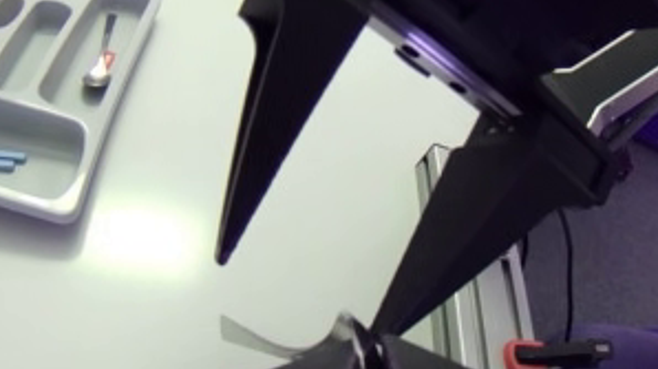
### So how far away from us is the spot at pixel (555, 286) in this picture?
1.502 m

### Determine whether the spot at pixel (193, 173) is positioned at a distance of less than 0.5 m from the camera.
yes

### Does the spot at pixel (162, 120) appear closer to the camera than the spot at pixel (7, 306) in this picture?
no

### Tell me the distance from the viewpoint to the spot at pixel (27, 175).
0.347 m

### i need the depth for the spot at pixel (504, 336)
0.373 m

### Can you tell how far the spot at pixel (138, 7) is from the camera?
0.483 m

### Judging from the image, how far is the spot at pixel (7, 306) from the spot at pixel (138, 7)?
0.332 m

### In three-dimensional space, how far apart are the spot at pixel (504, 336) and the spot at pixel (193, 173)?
0.289 m

